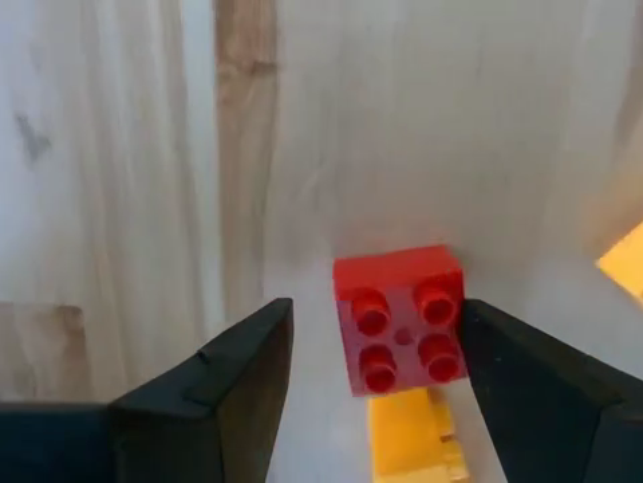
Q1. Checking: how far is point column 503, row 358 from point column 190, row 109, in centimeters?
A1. 9.5 cm

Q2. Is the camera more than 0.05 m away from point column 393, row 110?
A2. yes

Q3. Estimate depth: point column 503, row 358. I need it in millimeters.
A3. 84 mm

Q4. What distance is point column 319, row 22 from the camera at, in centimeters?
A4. 10.5 cm

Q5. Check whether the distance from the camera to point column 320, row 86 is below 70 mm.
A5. no

